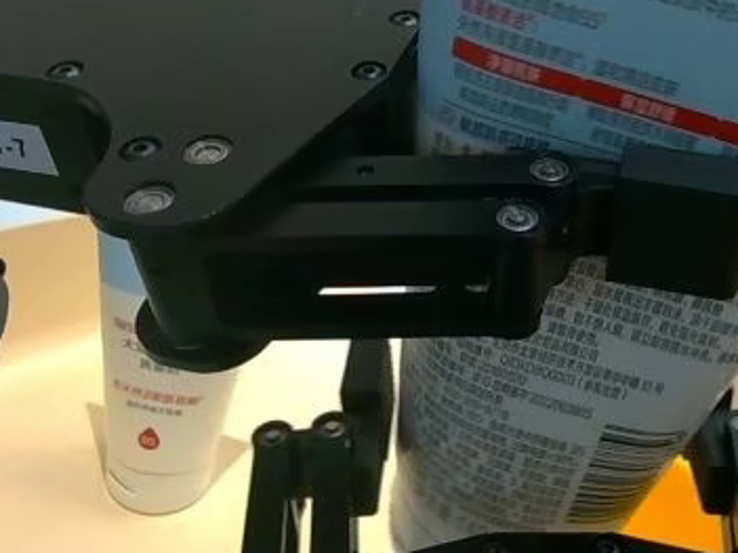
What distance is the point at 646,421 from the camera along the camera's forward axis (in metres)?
0.137

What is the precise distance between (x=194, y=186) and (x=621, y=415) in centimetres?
8.0

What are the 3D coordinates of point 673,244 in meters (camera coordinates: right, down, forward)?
(0.040, -0.004, 0.104)

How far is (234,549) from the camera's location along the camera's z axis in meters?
0.397

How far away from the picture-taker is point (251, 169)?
100 millimetres

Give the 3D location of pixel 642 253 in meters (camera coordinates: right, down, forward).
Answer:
(0.037, -0.003, 0.107)

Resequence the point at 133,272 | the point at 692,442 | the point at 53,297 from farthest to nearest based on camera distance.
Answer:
the point at 53,297 > the point at 133,272 > the point at 692,442

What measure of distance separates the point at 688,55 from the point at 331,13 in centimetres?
5.6

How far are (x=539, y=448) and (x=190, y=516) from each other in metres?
0.298

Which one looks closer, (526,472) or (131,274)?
(526,472)

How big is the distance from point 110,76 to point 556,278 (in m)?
0.068

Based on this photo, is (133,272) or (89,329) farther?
(89,329)

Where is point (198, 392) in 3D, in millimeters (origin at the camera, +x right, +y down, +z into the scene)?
(-70, 48, 367)

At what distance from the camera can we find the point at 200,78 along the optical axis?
115 mm

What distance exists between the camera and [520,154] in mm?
99

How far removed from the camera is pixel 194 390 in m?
0.366

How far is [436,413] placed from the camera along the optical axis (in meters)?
0.149

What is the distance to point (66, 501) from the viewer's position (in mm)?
406

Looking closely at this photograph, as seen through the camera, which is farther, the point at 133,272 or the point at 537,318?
the point at 133,272

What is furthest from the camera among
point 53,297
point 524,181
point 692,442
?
point 53,297

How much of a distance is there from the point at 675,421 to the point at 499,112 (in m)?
0.069

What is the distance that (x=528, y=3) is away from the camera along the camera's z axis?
9.4 centimetres
